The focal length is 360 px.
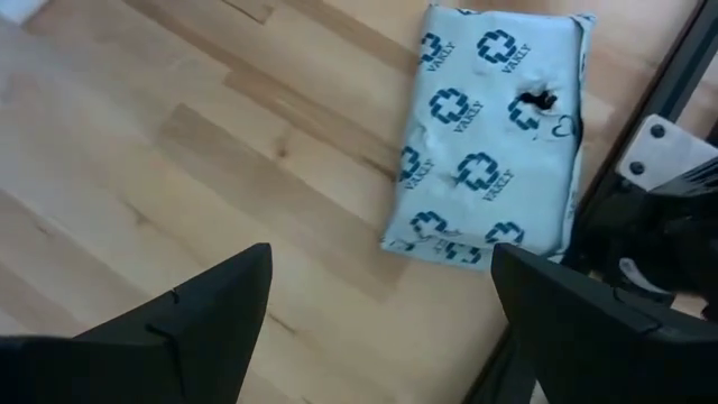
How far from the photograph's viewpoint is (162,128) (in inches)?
11.24

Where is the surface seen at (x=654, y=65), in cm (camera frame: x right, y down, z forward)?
(22.9, -10.6, 27.8)

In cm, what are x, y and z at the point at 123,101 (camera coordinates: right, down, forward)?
(-18.7, -8.1, 28.9)

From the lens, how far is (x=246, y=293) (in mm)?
85

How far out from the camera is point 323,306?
0.27 m

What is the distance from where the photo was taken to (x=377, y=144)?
0.28 meters

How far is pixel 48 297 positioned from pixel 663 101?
475 millimetres

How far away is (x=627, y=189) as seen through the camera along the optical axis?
0.692 ft

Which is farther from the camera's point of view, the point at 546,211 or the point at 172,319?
the point at 546,211

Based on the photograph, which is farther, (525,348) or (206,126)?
(206,126)

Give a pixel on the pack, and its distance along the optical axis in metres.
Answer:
(488, 157), 0.232 metres

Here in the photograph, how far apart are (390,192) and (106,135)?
0.23m

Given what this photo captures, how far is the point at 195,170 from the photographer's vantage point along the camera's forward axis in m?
0.28

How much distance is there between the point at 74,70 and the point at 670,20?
475mm

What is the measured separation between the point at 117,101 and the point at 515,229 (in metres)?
0.31

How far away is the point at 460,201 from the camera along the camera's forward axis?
0.765 ft

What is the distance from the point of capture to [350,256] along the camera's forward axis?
0.888ft

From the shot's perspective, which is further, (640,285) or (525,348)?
(640,285)
